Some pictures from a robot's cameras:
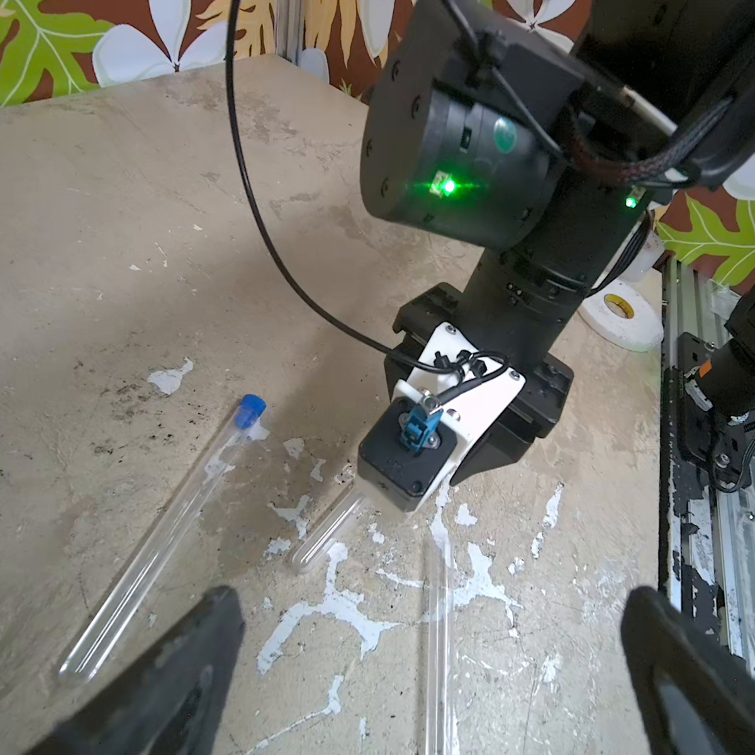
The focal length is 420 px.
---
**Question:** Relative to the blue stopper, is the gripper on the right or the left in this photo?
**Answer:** right

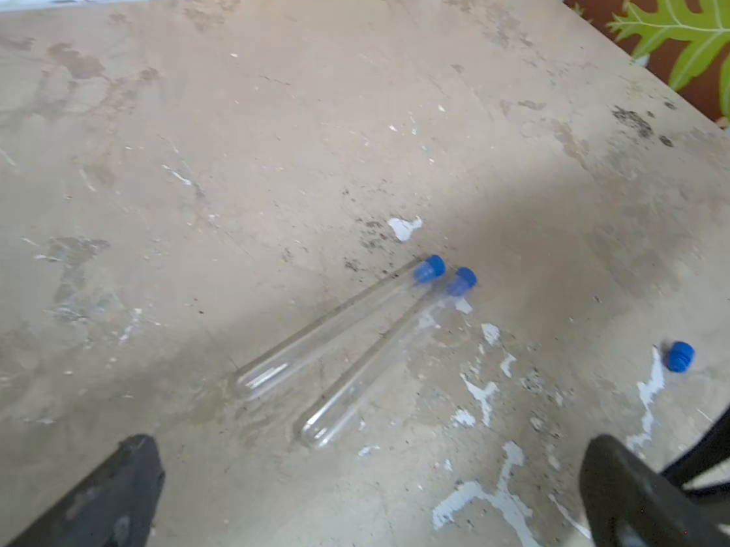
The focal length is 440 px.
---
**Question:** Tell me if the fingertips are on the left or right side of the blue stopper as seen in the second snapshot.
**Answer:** left

